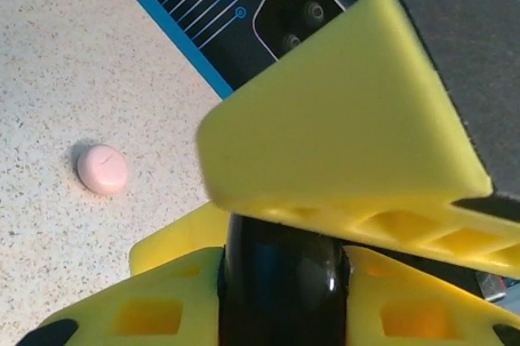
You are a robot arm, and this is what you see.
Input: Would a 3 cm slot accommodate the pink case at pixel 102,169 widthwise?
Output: no
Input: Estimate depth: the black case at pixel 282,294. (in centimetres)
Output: 6.8 cm
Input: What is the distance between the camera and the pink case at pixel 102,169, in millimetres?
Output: 404 mm
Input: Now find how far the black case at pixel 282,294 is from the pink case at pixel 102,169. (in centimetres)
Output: 37.3 cm
